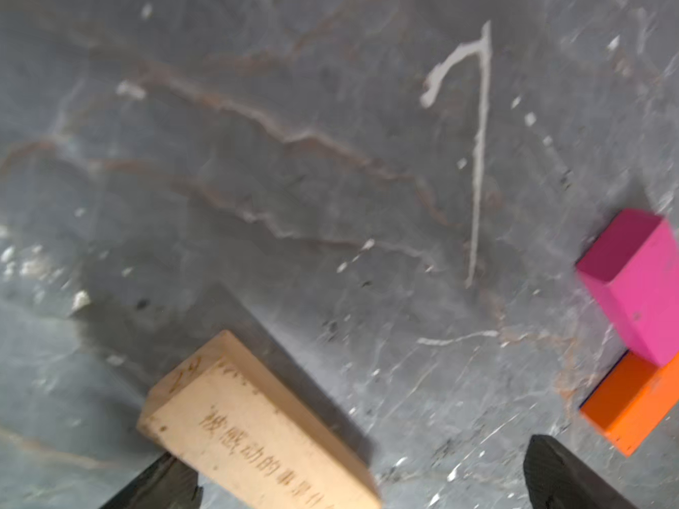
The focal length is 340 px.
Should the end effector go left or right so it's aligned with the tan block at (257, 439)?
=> left
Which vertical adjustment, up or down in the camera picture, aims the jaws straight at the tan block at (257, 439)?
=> up
